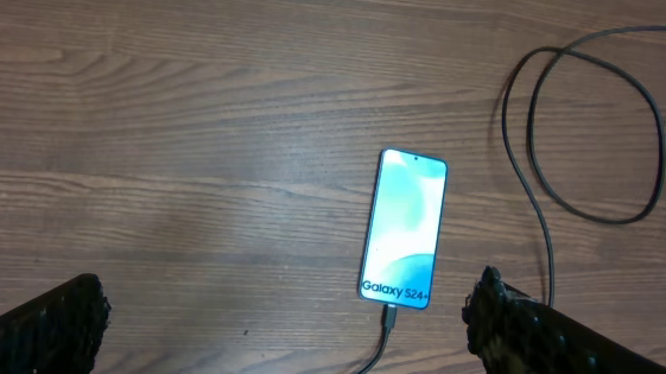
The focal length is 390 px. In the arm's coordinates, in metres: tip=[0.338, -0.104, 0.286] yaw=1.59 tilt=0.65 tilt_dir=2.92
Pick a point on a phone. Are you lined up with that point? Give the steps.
Phone: pixel (410, 184)
Where the gripper would land if lowered straight down: (241, 244)
Error right in the picture ≈ 0.174 m
Error up in the picture ≈ 0.062 m
Picture right, in the arm's axes = (cos(yaw), sin(yaw)) = (cos(1.59), sin(1.59)) = (-0.019, 1.000)
Picture up, in the arm's axes = (-sin(yaw), cos(yaw)) = (-1.000, -0.019)
Move = error right × picture right + error up × picture up = 0.174 × (-0.019, 1.000) + 0.062 × (-1.000, -0.019) = (-0.065, 0.173) m
New position = tip + move = (0.338, -0.104) + (-0.065, 0.173) = (0.273, 0.069) m
Length of the move = √((-0.065)² + 0.173²) = 0.185 m
Lined up (within 0.02 m)? 0.185 ≥ 0.02, so no
